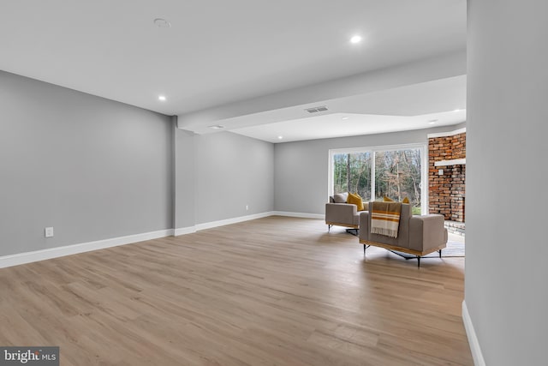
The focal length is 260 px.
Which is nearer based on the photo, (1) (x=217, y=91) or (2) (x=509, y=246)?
(2) (x=509, y=246)

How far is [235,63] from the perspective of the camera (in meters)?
3.31

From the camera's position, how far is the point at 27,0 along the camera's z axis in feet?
7.09

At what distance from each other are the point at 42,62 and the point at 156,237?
11.4 ft

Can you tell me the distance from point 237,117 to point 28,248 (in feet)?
12.5

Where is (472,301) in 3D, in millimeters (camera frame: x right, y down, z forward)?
(1409, 840, 1831)

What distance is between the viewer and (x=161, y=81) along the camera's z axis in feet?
12.7

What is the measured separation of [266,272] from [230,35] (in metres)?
2.80

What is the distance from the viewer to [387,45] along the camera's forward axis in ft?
9.42

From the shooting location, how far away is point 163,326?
81.6 inches

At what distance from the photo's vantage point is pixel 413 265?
362 centimetres

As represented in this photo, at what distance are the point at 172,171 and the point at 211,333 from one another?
14.6ft

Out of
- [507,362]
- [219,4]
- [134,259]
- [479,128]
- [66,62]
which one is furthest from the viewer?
[134,259]

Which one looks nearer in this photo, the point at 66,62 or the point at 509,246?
the point at 509,246

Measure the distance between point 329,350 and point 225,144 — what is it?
6.27m

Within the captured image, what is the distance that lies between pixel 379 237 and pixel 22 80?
18.7 ft

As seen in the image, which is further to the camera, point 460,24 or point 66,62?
point 66,62

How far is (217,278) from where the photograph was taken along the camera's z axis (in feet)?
10.3

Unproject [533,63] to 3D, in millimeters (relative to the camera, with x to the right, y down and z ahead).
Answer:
(774, -357, 768)

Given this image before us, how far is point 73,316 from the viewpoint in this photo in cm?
222

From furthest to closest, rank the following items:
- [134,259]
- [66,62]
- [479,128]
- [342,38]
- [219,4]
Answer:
[134,259] → [66,62] → [342,38] → [219,4] → [479,128]

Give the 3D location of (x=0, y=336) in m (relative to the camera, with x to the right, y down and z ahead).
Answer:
(-2.04, 1.14, 1.92)

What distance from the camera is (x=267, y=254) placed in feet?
13.9
